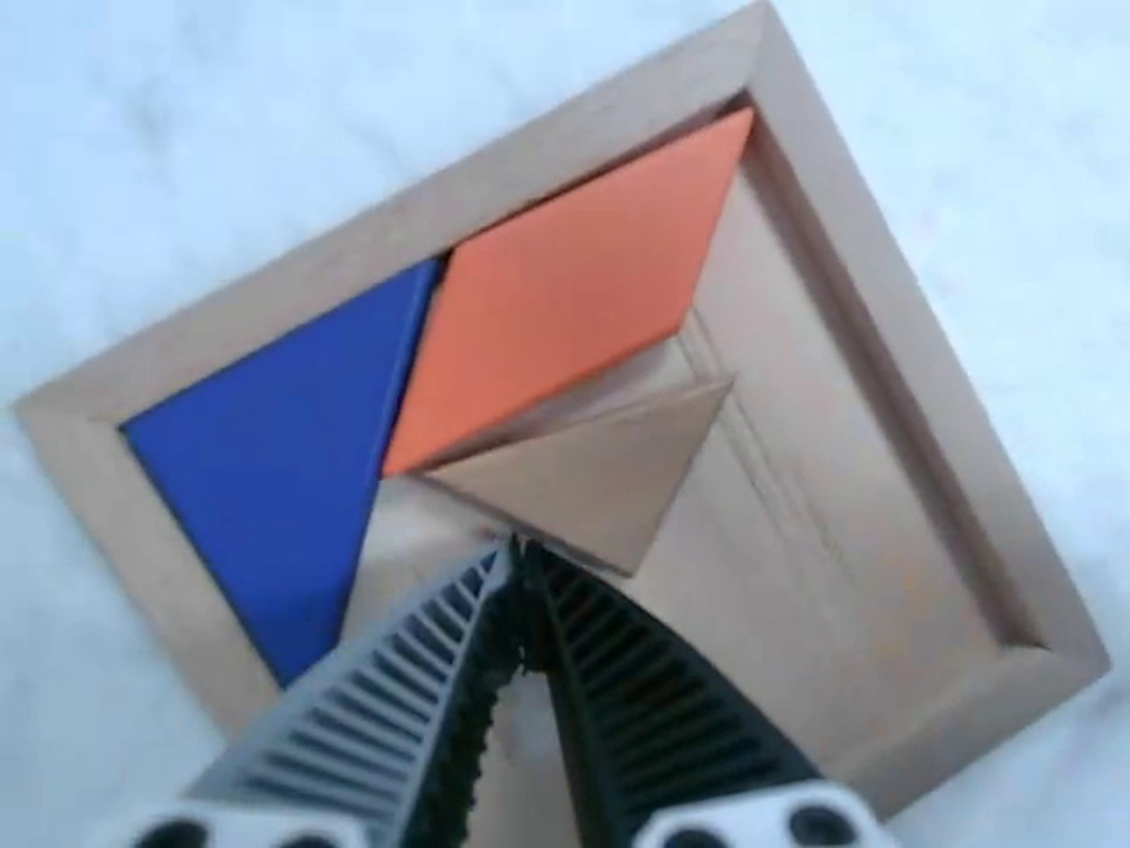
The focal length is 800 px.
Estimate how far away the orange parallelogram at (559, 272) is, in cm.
11.8
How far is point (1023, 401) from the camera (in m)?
0.133
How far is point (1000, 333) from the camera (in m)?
0.132
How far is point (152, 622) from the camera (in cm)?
11.9
